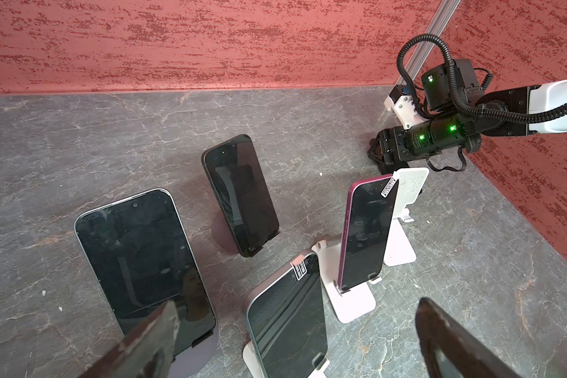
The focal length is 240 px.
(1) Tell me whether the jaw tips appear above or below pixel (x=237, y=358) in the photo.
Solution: above
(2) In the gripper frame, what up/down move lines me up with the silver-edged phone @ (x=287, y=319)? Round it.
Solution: 0.10m down
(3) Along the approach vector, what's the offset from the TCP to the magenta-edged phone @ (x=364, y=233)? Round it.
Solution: around 0.17m
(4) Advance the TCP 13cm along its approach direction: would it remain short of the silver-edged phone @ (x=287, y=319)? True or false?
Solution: false
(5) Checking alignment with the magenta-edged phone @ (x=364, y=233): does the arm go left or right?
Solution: right
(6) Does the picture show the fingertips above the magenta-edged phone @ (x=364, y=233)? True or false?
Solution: false
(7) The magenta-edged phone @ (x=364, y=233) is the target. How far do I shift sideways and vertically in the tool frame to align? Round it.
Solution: 0.08m right / 0.10m down
